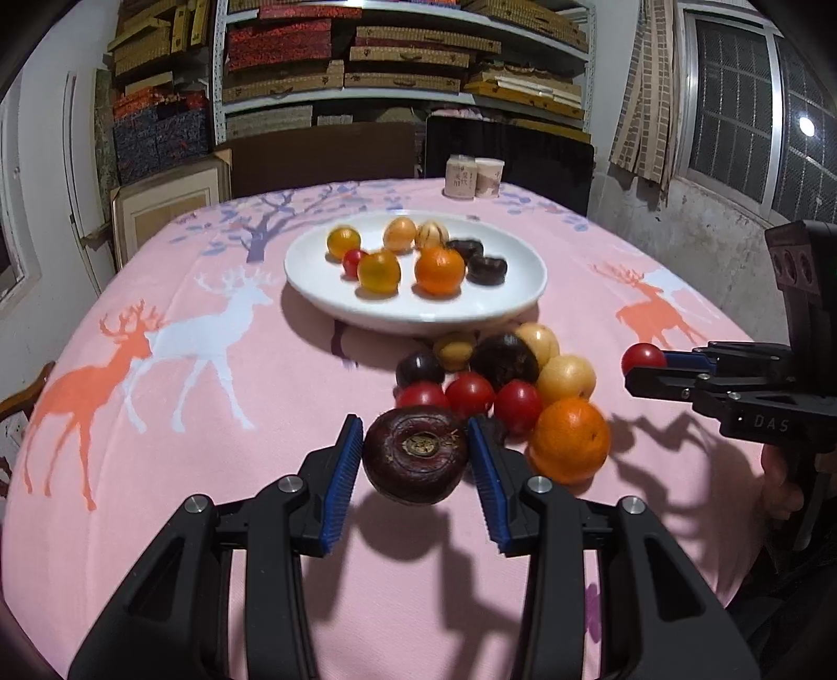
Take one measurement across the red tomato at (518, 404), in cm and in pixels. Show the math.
Actual size ≈ 2.9 cm
Edge pixels: (507, 427), (529, 383)
Apparent size = √((529 − 507)² + (427 − 383)²) = 49 px
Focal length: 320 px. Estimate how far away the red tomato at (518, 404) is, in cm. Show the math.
Depth = focal length × actual size / apparent size = 320 × 2.9 / 49 = 18.9 cm
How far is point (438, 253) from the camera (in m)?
0.275
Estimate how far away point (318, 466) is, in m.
0.088
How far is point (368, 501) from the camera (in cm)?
14.9
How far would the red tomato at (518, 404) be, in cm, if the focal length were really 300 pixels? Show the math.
Depth = focal length × actual size / apparent size = 300 × 2.9 / 49 = 17.8 cm
